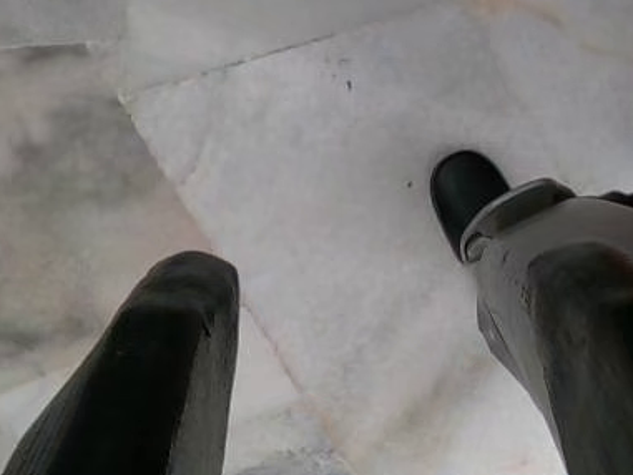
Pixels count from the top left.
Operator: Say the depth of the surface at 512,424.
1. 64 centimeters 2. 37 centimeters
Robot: 1
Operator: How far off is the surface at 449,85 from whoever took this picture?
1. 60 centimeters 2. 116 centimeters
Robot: 1
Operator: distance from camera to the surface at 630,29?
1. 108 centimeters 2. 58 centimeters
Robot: 2
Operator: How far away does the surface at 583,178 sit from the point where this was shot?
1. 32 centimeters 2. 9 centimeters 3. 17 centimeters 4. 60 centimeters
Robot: 4
